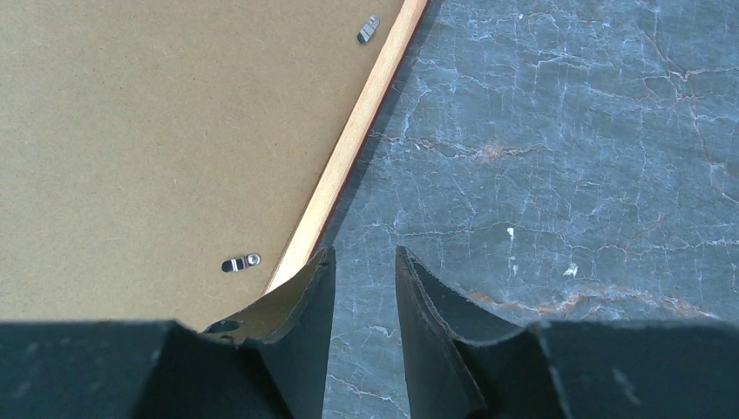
Given pixel (233, 335) and pixel (540, 318), the farther one from the lens is pixel (540, 318).
The range from the camera to pixel (568, 155) is 10.2 inches.
Pixel (20, 260) has a depth from the camera of 9.7 inches.
The distance from the camera to pixel (53, 210) is 9.9 inches.
Pixel (483, 315) is at a depth of 3.2 inches.
